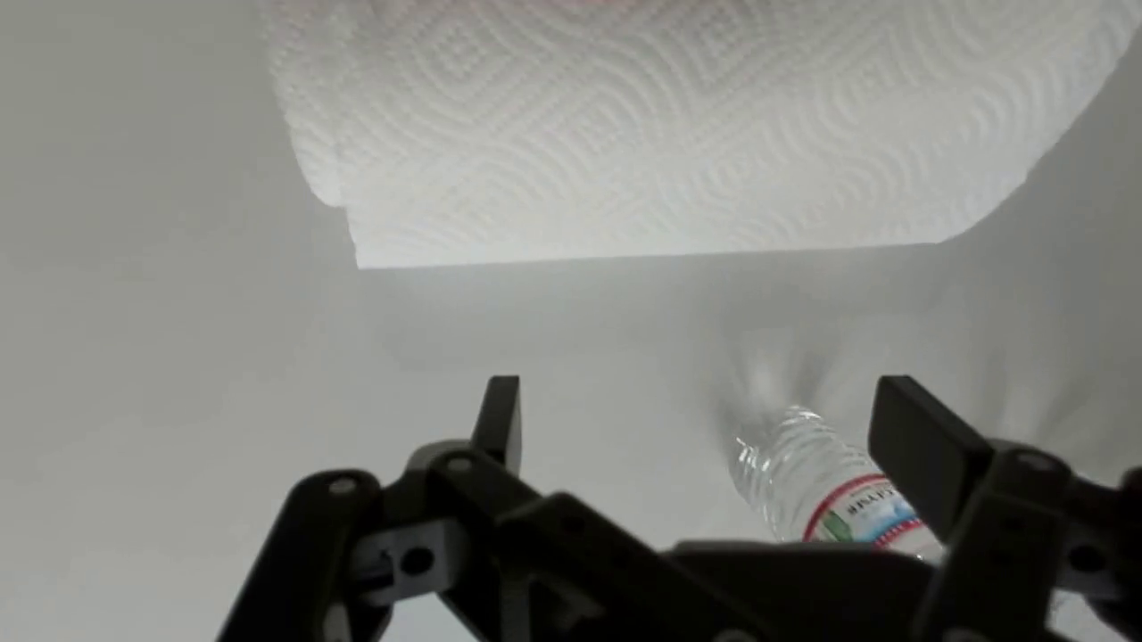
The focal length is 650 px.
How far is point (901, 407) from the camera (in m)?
0.145
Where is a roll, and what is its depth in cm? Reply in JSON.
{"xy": [661, 134], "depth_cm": 23.9}
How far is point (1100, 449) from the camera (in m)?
0.433
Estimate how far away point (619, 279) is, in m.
0.354
